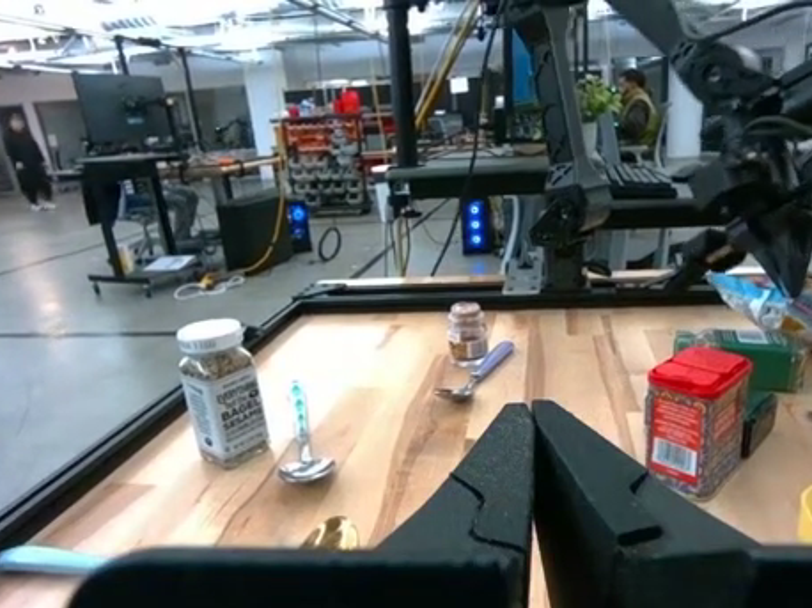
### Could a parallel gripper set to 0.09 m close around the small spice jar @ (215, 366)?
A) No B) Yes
B)

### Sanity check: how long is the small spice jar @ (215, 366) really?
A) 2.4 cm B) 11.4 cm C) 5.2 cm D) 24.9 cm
B)

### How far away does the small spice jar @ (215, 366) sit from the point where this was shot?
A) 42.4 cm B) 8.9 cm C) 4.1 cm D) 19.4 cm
A)

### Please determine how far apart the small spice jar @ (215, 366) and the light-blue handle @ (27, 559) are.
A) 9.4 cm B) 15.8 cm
B)

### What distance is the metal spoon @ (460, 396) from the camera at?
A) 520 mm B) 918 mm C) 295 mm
A)

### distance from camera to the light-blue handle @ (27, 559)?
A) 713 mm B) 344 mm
B)

